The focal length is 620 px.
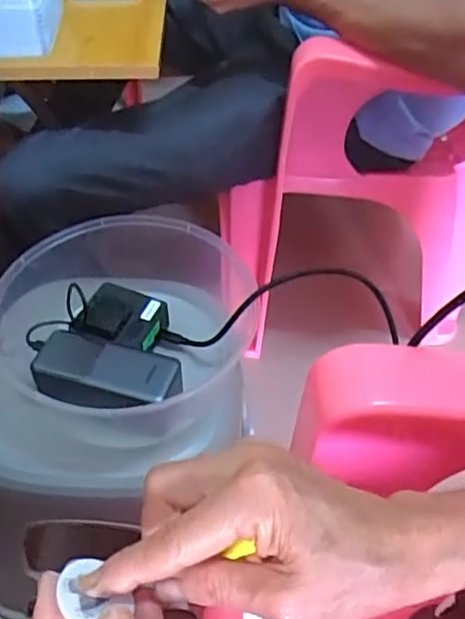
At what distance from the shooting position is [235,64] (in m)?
0.82

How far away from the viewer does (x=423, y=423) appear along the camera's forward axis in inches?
13.99

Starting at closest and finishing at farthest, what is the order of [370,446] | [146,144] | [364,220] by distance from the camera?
[370,446] < [146,144] < [364,220]

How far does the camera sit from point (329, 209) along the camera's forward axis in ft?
3.38

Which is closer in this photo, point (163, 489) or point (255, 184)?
point (163, 489)

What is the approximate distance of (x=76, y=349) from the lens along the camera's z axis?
22.48 inches

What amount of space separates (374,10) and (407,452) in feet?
1.51

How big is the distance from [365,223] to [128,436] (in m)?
0.66

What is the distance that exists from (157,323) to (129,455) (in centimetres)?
13.3

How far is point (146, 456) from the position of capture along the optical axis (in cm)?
55.4

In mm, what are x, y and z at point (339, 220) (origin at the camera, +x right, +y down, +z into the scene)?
(180, -150, 1054)

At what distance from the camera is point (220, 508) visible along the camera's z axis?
243mm

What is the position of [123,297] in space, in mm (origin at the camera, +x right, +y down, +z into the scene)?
(-111, -13, 630)

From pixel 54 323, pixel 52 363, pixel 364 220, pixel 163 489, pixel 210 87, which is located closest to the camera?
pixel 163 489

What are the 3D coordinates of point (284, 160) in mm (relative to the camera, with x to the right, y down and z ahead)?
(64, -185, 771)

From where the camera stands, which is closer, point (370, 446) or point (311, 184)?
point (370, 446)

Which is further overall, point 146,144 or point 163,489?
point 146,144

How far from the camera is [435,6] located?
623 millimetres

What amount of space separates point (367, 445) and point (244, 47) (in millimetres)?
623

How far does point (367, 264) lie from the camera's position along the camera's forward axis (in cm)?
112.5

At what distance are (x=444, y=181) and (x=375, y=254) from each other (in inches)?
12.15

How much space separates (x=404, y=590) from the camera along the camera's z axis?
0.817 ft

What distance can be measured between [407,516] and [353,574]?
0.04 meters
